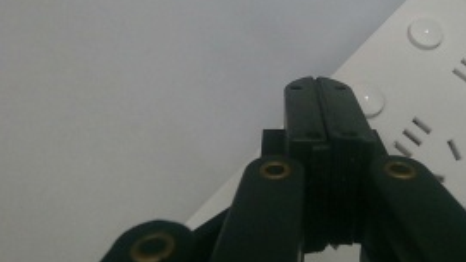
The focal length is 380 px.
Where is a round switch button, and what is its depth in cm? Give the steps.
Position in the image: (425, 30)
Edges: (408, 34), (442, 34)
Size in pixels = 442 − 408 = 34 px
Real size ≈ 1.5 cm
Distance from the camera = focal length × real size / size in pixels = 380 × 1.5 / 34 = 16.8 cm
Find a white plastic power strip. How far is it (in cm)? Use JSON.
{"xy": [446, 74], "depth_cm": 14.9}
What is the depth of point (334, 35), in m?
0.194
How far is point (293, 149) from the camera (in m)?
0.077
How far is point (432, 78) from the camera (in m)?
0.148
